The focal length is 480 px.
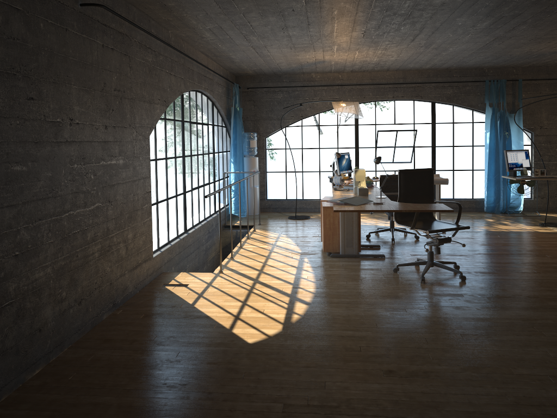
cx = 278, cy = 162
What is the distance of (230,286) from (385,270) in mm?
1564

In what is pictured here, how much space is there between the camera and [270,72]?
8391 millimetres

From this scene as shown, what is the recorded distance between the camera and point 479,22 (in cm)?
500

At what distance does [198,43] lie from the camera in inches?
231

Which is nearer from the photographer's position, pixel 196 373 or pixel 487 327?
pixel 196 373

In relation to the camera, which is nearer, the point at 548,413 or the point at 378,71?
the point at 548,413

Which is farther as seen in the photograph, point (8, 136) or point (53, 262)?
point (53, 262)

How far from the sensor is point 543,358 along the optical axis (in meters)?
2.85

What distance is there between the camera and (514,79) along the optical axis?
8.33 m

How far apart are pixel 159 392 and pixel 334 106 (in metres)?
4.93

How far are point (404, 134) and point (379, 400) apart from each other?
18.0 meters

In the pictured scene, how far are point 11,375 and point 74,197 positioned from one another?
111 cm

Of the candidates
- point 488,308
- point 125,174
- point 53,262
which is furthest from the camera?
point 125,174

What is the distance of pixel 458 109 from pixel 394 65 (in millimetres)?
12951

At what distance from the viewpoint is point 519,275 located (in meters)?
4.55

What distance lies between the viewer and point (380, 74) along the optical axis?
8.56 metres

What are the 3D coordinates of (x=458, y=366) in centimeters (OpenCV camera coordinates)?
(104, 118, 276)

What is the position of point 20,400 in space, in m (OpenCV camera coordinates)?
(-1.33, 1.23, 2.47)

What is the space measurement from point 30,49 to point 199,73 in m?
3.67

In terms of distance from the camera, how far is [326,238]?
5414mm

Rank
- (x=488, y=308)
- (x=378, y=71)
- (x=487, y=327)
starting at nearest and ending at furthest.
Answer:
(x=487, y=327) → (x=488, y=308) → (x=378, y=71)

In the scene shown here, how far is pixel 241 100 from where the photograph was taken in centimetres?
884

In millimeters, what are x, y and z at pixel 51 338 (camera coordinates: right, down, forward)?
(-1383, 1077, 2932)
